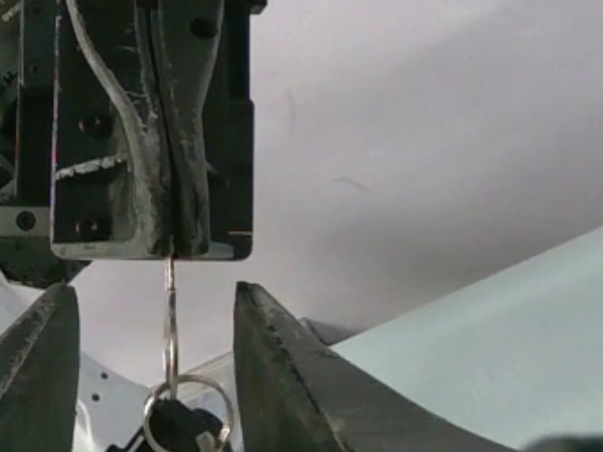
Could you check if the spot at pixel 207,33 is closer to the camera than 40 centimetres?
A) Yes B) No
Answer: A
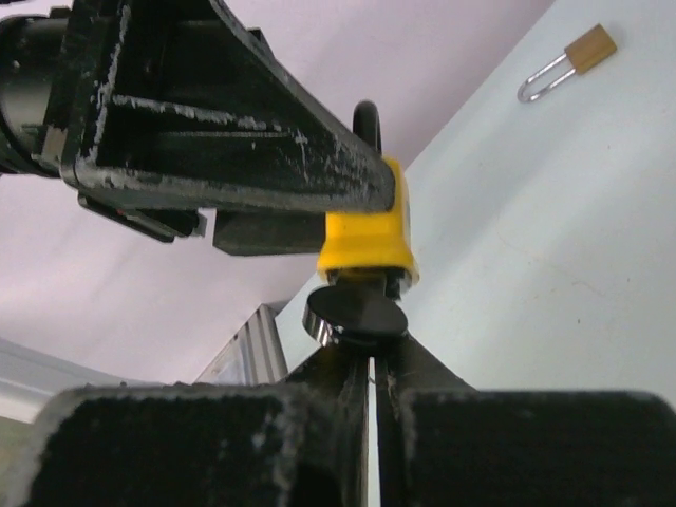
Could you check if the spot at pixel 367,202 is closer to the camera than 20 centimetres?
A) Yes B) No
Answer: A
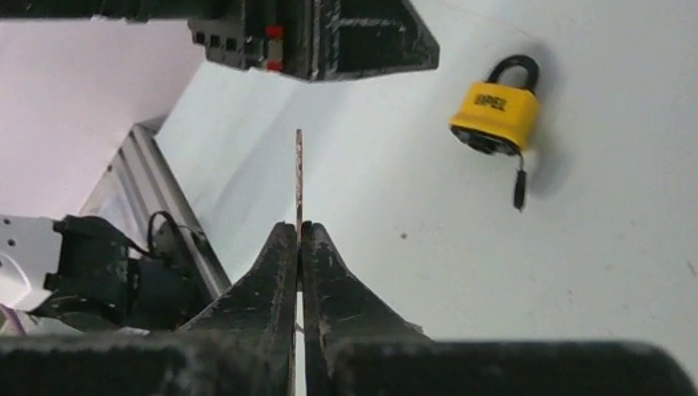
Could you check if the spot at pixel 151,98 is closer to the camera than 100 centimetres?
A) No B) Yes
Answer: B
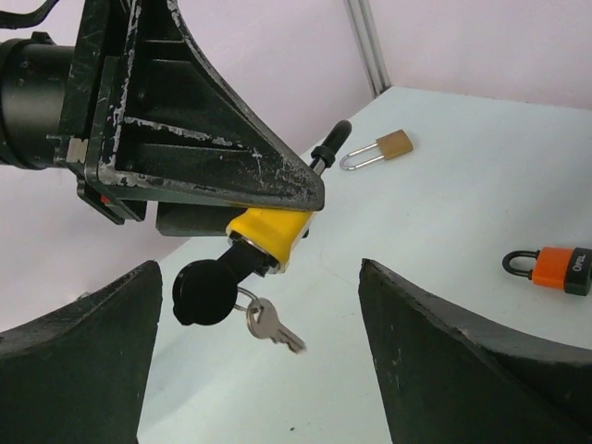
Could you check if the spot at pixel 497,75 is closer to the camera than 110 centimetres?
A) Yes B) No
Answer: A
